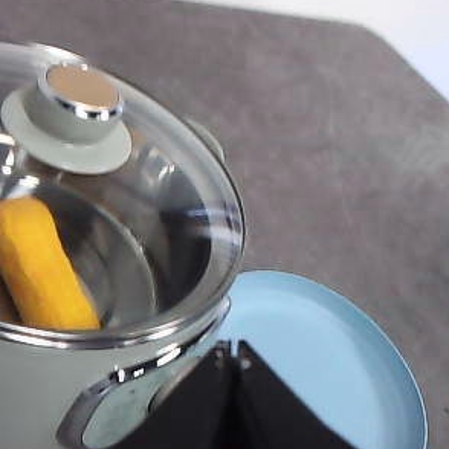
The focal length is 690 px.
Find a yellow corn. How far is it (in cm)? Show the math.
Location: (28, 254)
Edges: (6, 283), (66, 257)
Size in pixels = sqrt((66 - 6)^2 + (283 - 257)^2) = 65 px
Real size: about 3.7 cm
Distance from the camera = focal length * real size / size in pixels = 690 * 3.7 / 65 = 39.3 cm
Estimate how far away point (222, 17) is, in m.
0.979
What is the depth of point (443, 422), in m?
0.582
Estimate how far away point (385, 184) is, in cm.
83.3
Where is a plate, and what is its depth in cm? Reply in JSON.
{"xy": [333, 356], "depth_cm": 57.0}
